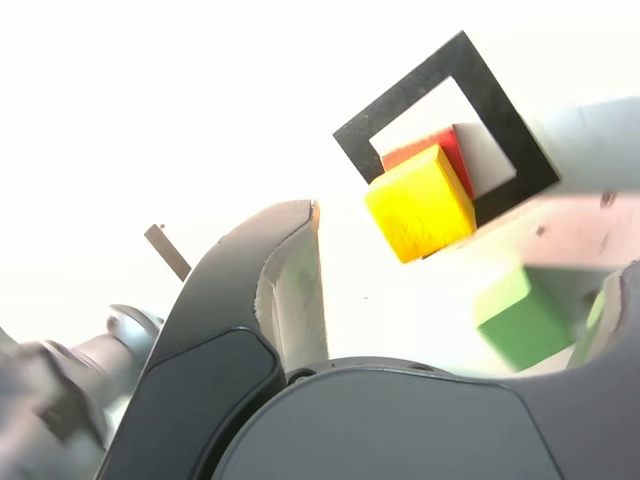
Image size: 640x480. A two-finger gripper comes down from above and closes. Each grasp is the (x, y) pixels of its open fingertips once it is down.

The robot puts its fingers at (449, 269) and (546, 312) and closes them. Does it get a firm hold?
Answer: No

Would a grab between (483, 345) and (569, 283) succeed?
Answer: Yes

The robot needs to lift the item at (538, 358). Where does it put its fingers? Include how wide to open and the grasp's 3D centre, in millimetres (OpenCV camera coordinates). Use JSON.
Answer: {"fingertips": [[465, 313], [565, 293]], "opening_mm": 62, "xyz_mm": [128, 42, 254]}

